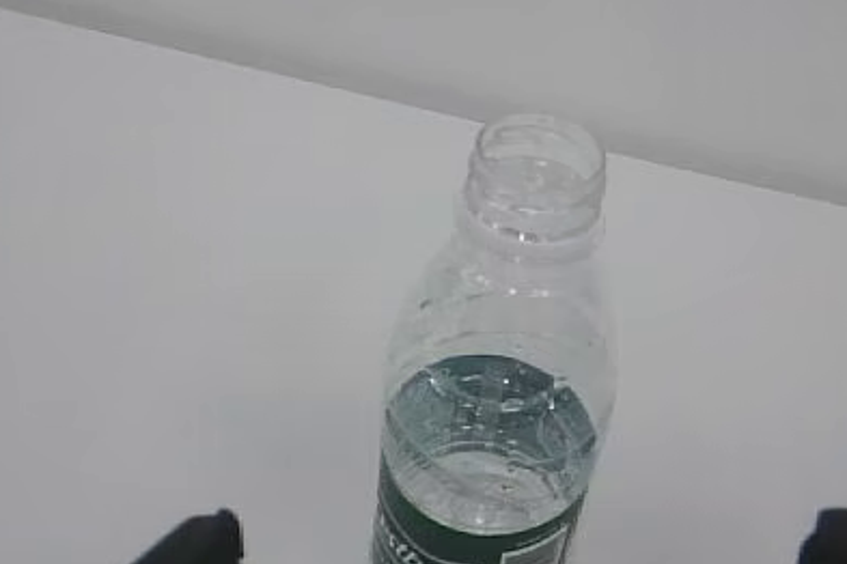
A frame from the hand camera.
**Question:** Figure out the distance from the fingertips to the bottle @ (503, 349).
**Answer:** Distance is 12.9 centimeters.

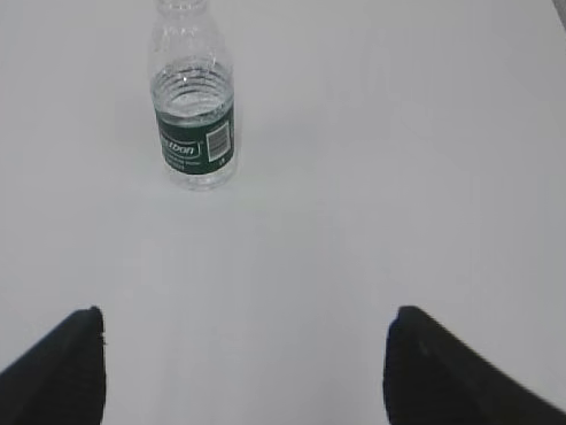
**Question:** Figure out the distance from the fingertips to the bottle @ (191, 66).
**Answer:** Distance is 27.9 centimeters.

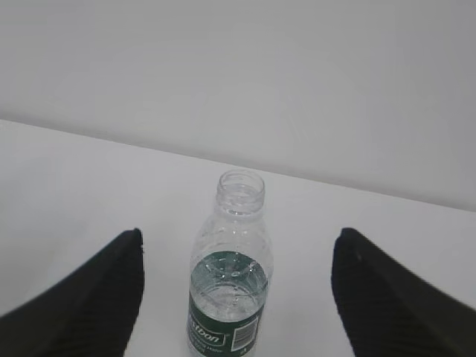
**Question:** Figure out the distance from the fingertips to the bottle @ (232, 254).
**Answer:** Distance is 12.2 centimeters.

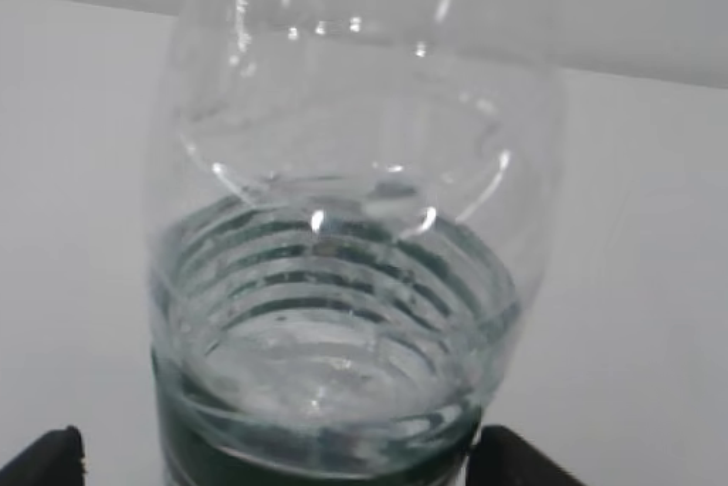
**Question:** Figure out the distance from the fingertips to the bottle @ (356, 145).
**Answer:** Distance is 23.8 centimeters.

